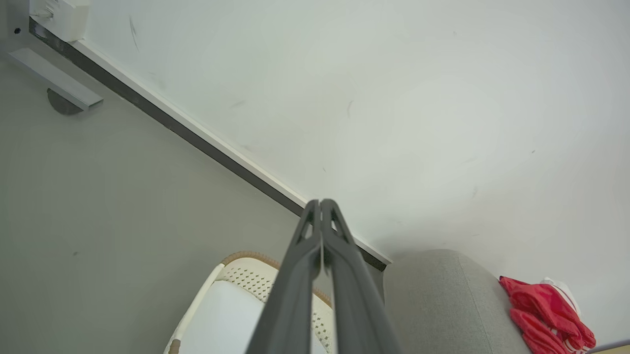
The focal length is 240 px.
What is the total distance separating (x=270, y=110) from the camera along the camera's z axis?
60.1 cm

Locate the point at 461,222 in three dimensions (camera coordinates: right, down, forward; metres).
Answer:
(0.459, 0.113, 0.749)

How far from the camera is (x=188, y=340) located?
37.4cm

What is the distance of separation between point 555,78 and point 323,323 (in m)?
0.706

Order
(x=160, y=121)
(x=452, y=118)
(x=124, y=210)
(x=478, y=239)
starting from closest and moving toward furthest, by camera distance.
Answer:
(x=124, y=210)
(x=452, y=118)
(x=160, y=121)
(x=478, y=239)

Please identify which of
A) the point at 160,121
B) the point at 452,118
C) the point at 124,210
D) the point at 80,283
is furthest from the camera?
the point at 160,121

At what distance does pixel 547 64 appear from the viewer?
18.29 inches

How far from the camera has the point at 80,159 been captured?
47.3 centimetres

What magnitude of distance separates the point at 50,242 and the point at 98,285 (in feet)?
0.348

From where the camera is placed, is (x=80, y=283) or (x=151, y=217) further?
(x=151, y=217)

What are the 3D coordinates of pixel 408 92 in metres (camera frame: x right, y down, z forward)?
(0.207, -0.214, 0.535)

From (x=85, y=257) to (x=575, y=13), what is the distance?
3.218 ft

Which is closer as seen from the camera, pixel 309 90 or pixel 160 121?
pixel 309 90

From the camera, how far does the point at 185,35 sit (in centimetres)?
51.6

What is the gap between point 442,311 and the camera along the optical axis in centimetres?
54.0

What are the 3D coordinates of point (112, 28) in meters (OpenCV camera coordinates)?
(-0.465, -0.364, 0.522)

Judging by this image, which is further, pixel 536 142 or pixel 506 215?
pixel 506 215

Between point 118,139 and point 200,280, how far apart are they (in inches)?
15.05

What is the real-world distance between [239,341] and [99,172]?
0.447m

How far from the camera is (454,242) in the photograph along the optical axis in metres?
0.805

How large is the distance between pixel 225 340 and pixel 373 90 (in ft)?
1.921

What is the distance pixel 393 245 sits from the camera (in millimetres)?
850

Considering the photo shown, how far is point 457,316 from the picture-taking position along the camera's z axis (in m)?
0.516
